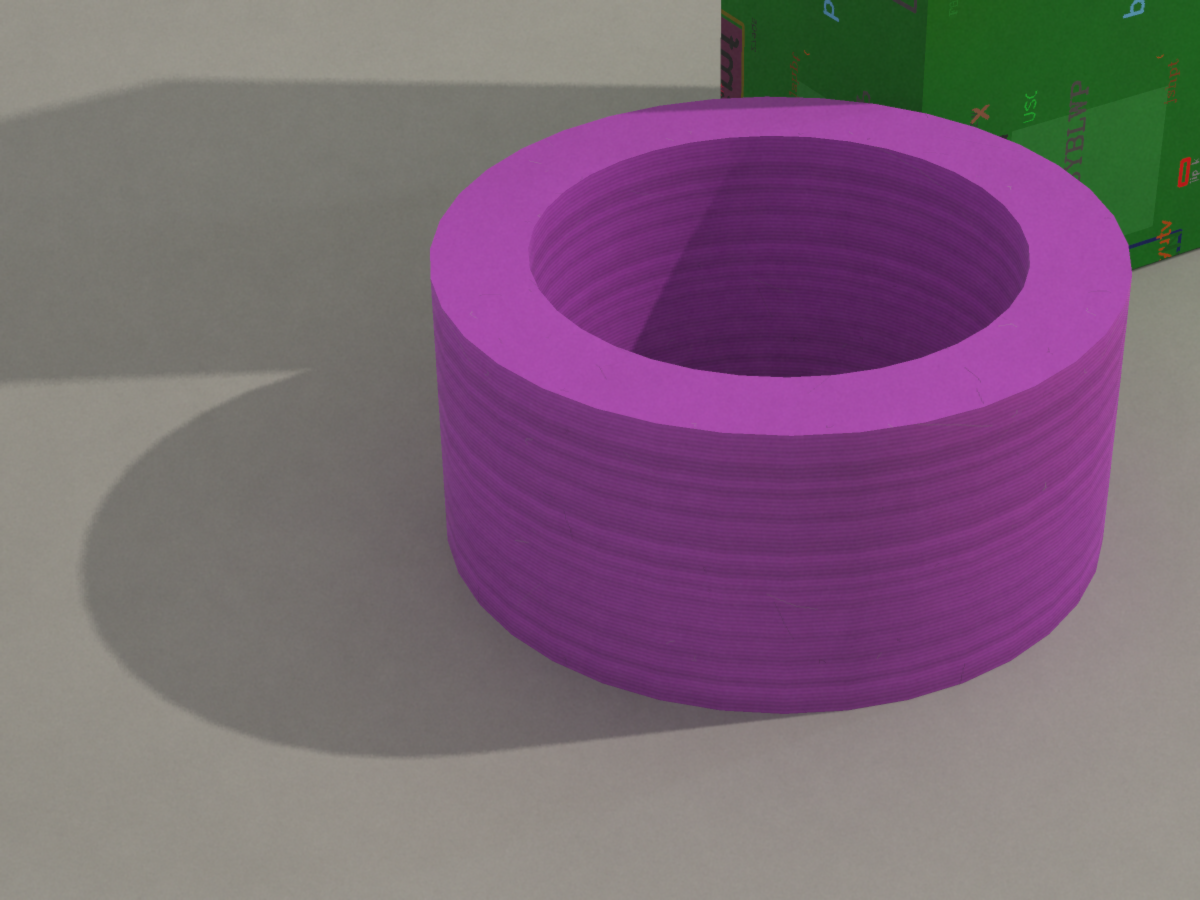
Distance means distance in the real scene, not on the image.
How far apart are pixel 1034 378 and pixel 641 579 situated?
0.06 meters

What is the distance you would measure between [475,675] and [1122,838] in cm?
9.7

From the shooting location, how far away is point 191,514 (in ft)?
1.34

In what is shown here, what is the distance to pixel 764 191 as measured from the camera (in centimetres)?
41.9

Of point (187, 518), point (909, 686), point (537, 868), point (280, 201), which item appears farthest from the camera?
point (280, 201)

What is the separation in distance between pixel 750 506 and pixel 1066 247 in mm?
72

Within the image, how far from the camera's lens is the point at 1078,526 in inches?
14.71

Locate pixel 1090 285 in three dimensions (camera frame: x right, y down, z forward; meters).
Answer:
(0.072, -0.024, 0.370)

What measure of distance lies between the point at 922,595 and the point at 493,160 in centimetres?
19.0

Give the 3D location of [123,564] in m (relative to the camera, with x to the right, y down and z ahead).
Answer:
(-0.076, 0.018, 0.398)

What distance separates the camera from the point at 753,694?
1.188 feet

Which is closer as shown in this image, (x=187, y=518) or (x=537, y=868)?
(x=537, y=868)

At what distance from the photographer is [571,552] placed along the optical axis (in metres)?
0.36

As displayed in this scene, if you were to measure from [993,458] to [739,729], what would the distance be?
54 mm

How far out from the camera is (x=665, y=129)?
1.365ft

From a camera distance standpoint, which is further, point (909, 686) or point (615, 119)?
point (615, 119)

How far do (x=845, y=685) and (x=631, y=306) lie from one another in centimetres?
9.0

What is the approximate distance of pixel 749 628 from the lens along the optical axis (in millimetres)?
356

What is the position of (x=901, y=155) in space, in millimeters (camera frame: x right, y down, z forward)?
(49, -48, 407)

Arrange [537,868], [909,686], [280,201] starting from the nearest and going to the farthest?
1. [537,868]
2. [909,686]
3. [280,201]

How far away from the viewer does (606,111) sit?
53.3 cm

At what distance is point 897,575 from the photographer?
13.88 inches

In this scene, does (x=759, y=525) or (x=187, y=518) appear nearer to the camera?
(x=759, y=525)
